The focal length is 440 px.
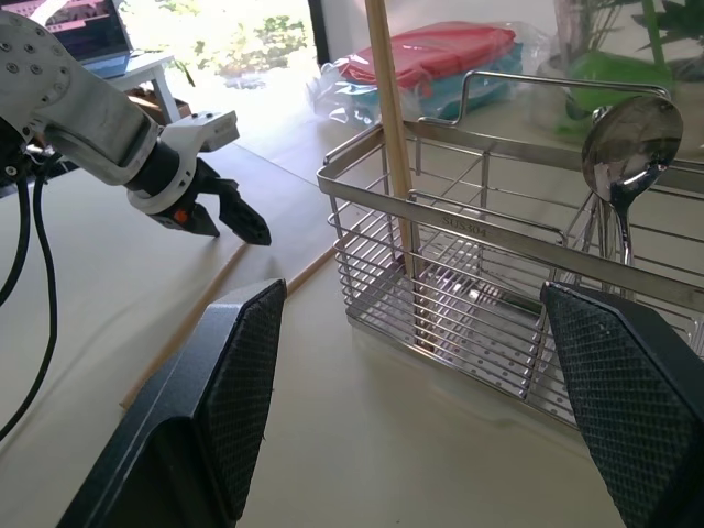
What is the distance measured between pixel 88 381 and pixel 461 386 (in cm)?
28.2

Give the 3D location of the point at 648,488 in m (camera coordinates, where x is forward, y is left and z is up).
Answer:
(0.064, -0.044, -0.033)

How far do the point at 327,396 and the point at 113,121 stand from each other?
0.826ft

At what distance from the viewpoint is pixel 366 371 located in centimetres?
31.0

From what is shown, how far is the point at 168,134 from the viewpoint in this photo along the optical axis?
376 mm

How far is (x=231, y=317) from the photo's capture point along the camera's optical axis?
0.247ft

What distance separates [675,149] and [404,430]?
0.208 meters

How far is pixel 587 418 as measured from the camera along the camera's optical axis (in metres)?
0.080

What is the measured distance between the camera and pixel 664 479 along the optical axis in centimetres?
6.0

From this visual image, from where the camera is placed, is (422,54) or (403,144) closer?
(403,144)

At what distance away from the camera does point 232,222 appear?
1.367 ft

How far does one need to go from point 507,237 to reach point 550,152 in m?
0.080

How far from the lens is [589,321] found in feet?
0.266

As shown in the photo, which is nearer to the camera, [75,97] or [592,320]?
[592,320]

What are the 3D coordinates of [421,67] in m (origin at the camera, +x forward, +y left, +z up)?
(0.592, -0.102, 0.270)

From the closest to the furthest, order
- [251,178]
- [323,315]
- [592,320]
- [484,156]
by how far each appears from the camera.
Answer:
[592,320] < [484,156] < [323,315] < [251,178]

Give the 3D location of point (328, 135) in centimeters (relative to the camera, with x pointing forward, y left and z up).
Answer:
(64.3, 2.8, 19.0)

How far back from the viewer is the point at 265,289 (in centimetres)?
8.9

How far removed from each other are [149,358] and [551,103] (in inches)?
20.05

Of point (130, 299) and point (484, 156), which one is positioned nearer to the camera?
point (484, 156)

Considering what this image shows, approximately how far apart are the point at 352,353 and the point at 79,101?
0.858ft

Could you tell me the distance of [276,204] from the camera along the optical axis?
0.509 meters

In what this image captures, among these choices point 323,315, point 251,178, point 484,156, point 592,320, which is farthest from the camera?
point 251,178
